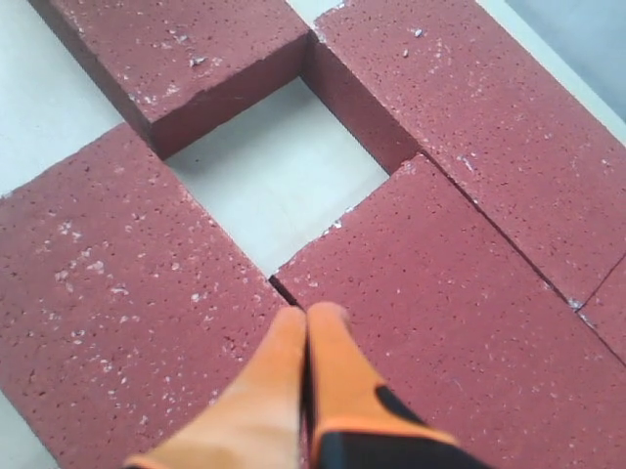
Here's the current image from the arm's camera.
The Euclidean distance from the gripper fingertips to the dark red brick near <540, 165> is 9.5 inches.
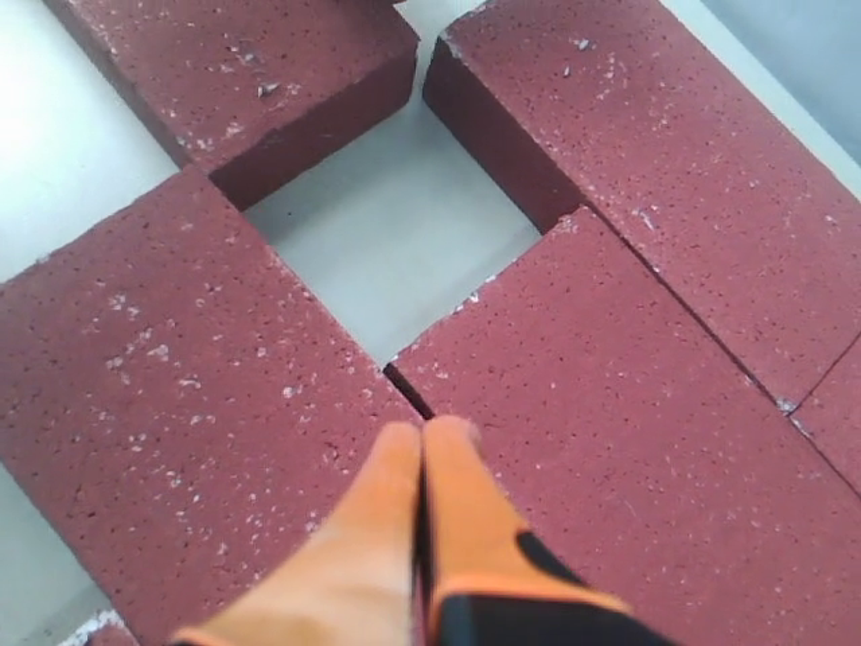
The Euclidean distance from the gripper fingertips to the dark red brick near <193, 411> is 5.6 inches.
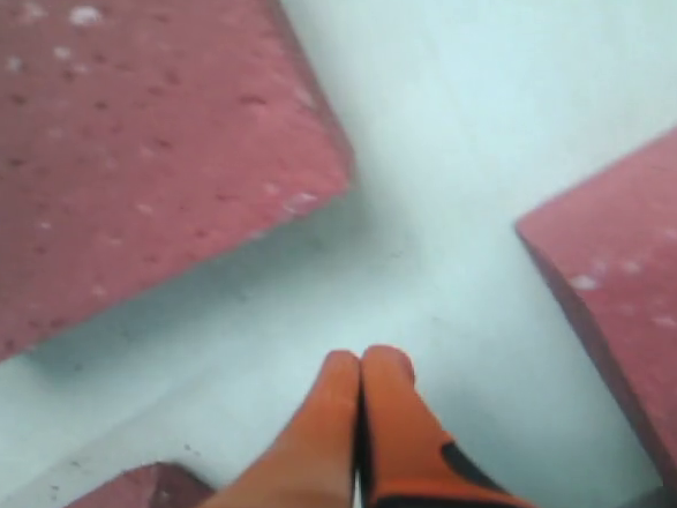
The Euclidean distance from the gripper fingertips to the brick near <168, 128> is 2.6 inches.
